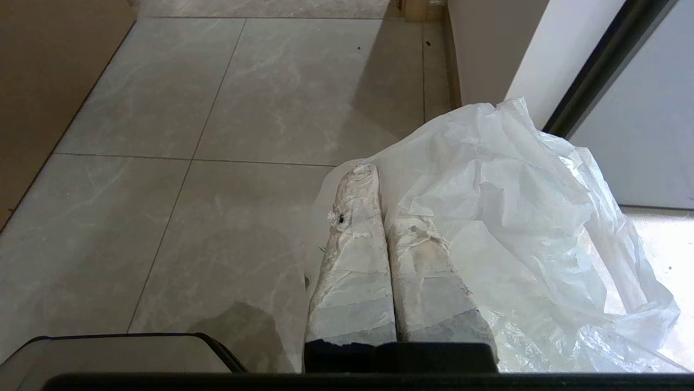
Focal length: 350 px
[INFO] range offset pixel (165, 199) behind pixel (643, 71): 38.6 centimetres
